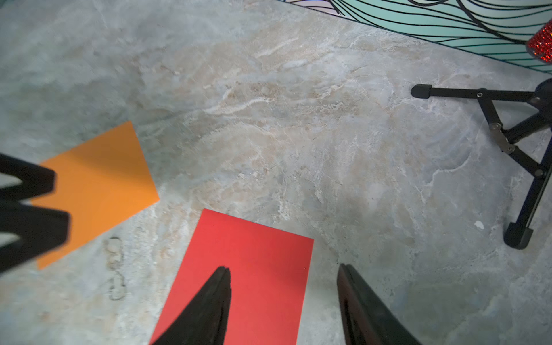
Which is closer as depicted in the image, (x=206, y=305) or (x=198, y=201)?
(x=206, y=305)

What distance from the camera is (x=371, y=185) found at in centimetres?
21.4

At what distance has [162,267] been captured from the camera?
0.592 ft

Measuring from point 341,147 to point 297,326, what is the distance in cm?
17.4

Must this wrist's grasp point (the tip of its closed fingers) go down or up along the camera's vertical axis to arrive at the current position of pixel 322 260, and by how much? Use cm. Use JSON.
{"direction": "down", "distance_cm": 3.0}

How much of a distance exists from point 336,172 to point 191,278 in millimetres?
176

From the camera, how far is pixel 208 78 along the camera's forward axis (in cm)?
27.3

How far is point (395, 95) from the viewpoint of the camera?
263 millimetres

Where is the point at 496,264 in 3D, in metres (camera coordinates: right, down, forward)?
(0.207, 0.085, 0.186)

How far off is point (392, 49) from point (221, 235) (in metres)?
0.345

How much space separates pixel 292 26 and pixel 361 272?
13.57 inches

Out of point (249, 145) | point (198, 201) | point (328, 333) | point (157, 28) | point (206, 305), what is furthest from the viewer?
point (157, 28)

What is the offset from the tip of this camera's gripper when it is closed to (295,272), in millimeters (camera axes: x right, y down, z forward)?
(13, 39, 85)

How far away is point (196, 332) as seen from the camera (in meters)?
0.062

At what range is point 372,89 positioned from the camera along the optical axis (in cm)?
26.6

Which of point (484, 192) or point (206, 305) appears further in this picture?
point (484, 192)

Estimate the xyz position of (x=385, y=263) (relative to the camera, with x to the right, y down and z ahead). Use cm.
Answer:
(10.0, 8.3, 18.5)

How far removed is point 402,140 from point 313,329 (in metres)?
0.213

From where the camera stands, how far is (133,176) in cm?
21.5

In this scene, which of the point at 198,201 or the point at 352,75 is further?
the point at 352,75

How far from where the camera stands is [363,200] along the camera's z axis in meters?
0.208

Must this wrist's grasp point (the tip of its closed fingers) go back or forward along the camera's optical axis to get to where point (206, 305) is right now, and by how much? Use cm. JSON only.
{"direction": "back", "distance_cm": 2.6}

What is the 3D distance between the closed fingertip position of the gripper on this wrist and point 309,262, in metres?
0.098

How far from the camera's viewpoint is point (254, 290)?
175 millimetres

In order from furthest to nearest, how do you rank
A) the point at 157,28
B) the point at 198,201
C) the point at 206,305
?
the point at 157,28
the point at 198,201
the point at 206,305

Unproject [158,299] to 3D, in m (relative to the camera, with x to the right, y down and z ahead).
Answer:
(-0.108, 0.107, 0.171)

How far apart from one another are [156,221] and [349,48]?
33.6cm
